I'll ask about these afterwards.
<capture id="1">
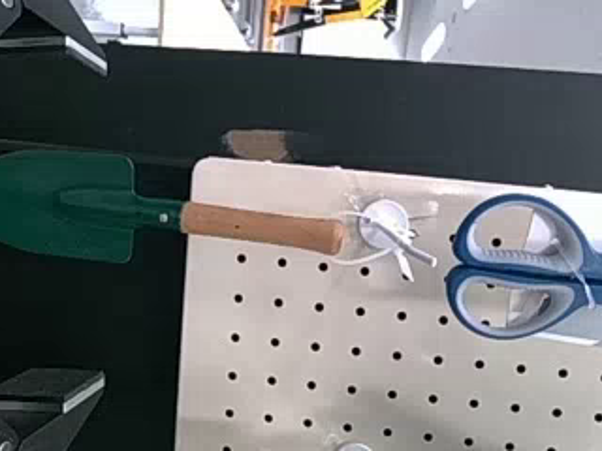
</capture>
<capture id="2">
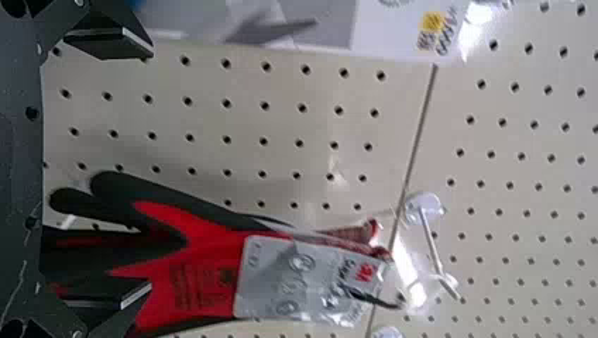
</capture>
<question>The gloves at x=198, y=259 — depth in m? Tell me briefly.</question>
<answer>Looks like 0.173 metres.</answer>
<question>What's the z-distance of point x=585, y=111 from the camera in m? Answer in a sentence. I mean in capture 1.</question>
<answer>I'd estimate 0.302 metres.</answer>
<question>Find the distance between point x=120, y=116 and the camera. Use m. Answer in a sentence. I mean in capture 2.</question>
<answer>Point x=120, y=116 sits about 0.231 metres away.</answer>
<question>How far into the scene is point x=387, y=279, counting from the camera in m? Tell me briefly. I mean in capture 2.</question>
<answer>About 0.319 metres.</answer>
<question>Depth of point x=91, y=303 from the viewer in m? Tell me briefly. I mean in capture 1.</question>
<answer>Roughly 0.322 metres from the viewpoint.</answer>
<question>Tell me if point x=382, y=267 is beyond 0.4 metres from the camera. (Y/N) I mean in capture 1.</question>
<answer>N</answer>
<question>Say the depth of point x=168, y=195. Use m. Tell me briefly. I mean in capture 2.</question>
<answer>Maybe 0.152 metres.</answer>
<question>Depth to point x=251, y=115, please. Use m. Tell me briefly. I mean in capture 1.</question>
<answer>Estimated at 0.321 metres.</answer>
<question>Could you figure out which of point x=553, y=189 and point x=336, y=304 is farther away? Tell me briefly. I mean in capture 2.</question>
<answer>Farther: point x=553, y=189</answer>
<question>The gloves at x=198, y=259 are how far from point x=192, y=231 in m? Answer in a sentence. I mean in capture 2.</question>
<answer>They're about 0.023 metres apart.</answer>
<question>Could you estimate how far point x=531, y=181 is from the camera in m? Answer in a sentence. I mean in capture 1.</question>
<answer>It's about 0.306 metres away.</answer>
